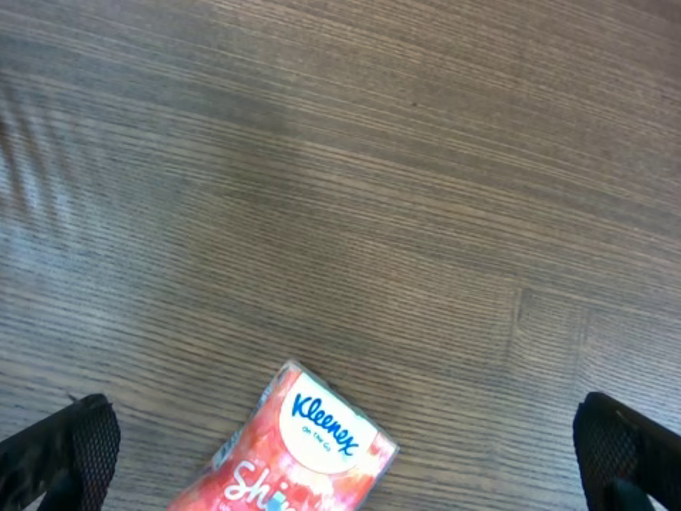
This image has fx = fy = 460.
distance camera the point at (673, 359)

0.226 m

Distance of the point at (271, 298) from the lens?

0.200 m

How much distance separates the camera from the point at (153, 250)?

0.196 m

